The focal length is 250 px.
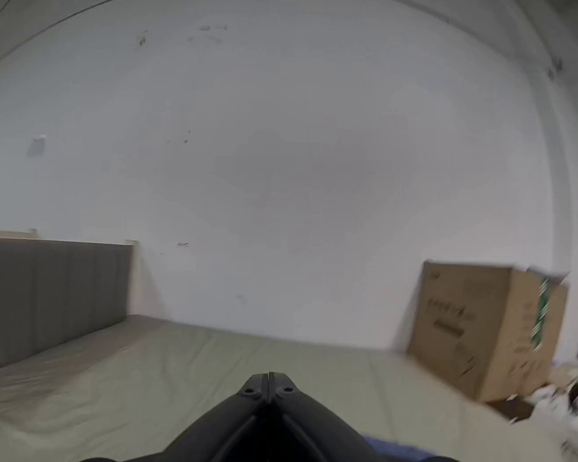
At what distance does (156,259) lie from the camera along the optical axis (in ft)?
3.770

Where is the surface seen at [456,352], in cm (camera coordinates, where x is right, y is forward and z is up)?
(70.6, 80.6, -46.3)

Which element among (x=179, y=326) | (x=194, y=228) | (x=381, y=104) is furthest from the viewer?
(x=381, y=104)

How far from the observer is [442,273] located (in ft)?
3.527

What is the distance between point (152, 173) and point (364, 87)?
1291mm

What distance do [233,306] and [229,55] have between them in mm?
1473

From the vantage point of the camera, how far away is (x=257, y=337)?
43.31 inches

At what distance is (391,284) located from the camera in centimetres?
122.3

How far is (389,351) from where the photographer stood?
114.2cm

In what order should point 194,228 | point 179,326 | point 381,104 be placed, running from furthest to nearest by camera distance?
1. point 381,104
2. point 194,228
3. point 179,326

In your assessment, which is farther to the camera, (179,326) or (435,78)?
(435,78)

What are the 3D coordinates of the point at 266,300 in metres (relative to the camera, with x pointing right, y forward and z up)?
(-0.104, 1.168, -0.333)

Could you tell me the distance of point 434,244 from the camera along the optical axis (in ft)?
4.154

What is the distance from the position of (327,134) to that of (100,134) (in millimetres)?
1339

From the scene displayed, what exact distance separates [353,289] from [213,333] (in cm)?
70.9

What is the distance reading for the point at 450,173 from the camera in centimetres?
131.8

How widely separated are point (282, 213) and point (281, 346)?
621 millimetres

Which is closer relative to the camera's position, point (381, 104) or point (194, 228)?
point (194, 228)

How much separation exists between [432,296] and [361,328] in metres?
0.402

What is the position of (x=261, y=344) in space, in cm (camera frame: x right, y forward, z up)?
(-11.4, 100.1, -48.9)

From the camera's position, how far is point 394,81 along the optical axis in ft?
4.453

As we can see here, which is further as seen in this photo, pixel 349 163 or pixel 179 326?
pixel 349 163

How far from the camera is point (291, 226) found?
1.215 metres
